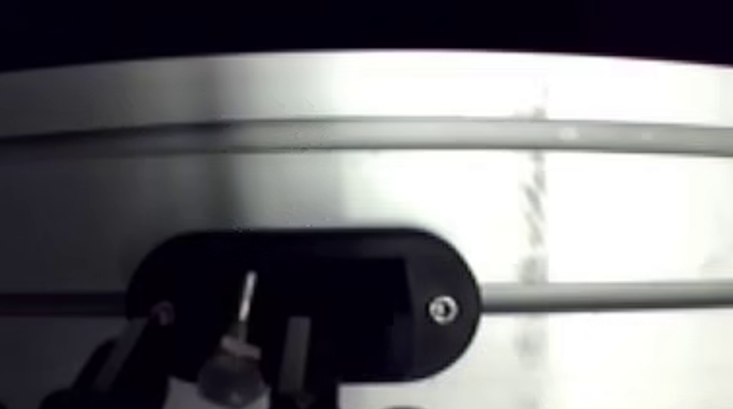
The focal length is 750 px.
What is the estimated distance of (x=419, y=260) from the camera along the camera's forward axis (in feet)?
0.689

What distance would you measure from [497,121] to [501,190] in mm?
21

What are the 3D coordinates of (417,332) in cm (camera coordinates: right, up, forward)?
(1.5, -3.6, 20.7)

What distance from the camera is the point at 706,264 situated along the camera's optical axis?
0.223 metres

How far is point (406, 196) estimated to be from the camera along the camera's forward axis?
0.715ft

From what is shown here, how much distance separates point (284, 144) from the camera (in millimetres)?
217

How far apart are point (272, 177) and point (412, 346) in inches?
2.50

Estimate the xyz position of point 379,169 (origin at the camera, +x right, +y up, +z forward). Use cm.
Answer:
(0.4, 1.0, 21.7)

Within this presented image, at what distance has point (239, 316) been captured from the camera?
0.191 m

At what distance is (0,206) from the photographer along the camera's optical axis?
0.216 meters

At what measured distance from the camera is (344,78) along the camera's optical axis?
0.213 meters

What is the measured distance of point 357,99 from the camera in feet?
0.701

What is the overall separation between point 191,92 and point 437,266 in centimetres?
8.7

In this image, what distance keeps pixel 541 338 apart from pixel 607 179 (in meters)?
0.054

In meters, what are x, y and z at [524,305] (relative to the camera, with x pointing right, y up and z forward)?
(0.049, -0.031, 0.227)

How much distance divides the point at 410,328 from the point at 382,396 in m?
0.031

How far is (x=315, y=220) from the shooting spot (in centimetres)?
21.8

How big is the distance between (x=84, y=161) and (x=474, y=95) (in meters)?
0.118
